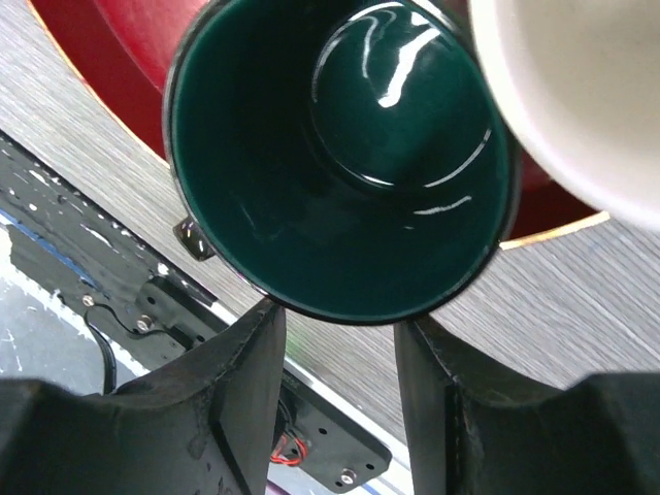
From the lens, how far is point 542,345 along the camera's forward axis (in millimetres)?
211

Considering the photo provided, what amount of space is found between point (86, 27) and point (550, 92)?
0.206 meters

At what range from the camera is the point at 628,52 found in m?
0.131

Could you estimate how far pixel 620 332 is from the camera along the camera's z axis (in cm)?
19.3

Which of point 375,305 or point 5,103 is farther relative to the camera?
point 5,103

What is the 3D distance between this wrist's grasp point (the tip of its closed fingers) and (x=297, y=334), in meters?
0.129

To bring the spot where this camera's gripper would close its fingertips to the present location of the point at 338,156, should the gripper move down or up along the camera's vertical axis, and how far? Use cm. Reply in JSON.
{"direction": "up", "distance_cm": 5.5}

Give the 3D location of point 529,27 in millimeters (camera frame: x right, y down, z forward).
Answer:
(31, -34, 67)

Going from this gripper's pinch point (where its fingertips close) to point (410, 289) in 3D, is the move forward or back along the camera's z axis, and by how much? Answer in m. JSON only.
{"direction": "back", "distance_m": 0.024}

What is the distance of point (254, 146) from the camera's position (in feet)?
0.481

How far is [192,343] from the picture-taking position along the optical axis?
29.5cm

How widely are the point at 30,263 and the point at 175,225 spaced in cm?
14.9

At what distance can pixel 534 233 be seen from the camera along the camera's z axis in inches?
6.12

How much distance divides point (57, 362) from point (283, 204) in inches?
13.90

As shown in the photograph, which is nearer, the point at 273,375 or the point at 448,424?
the point at 448,424

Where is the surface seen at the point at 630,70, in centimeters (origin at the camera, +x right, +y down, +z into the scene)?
(8.2, -4.8, 11.8)

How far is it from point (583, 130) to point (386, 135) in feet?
0.308

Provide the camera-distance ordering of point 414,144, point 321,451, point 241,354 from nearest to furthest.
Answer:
point 241,354 < point 414,144 < point 321,451

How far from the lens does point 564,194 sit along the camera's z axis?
0.158 meters

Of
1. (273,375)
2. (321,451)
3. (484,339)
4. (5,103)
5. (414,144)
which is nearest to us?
(273,375)

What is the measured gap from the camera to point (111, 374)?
34.0cm

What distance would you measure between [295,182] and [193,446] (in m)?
0.111

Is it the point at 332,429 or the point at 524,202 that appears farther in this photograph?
the point at 332,429

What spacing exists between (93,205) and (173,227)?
6.1 centimetres

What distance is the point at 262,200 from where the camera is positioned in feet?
0.484

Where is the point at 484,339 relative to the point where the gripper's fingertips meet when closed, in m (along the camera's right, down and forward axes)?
(0.075, 0.027, 0.073)

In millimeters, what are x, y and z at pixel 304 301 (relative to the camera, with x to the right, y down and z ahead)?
(-7, 16, 130)
